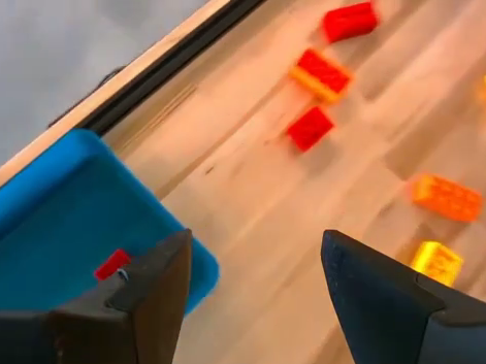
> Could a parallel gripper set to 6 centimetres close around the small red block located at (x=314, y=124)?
Yes
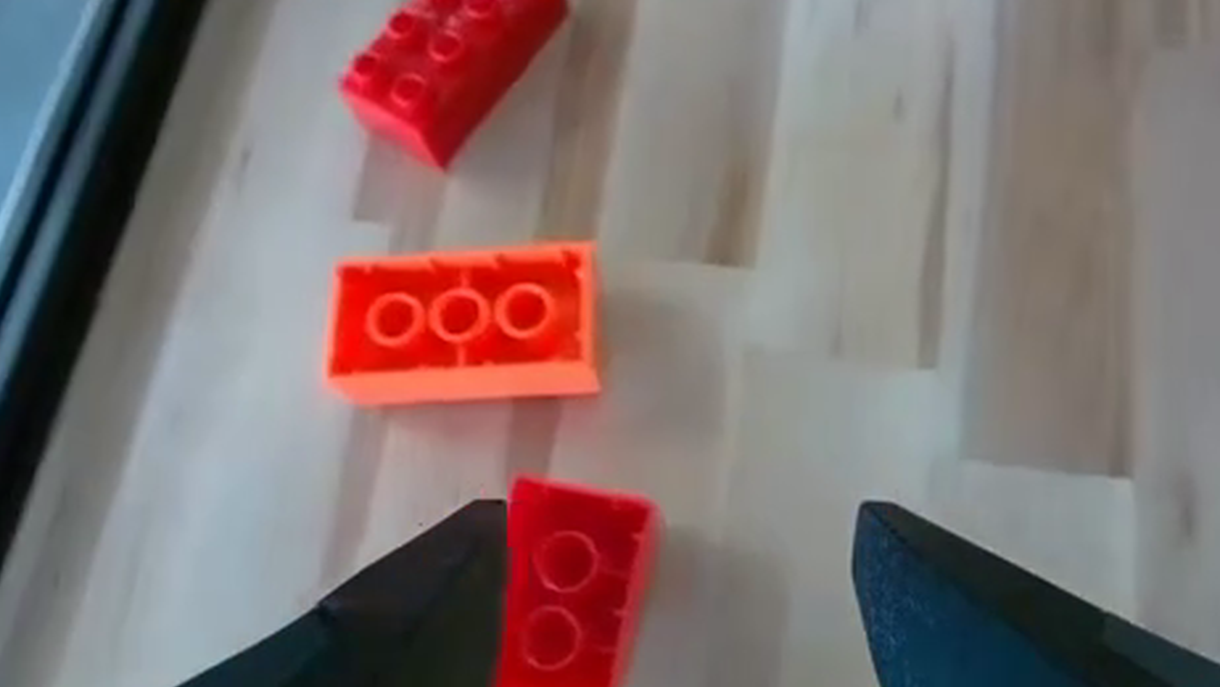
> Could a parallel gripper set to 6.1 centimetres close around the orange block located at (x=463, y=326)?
Yes
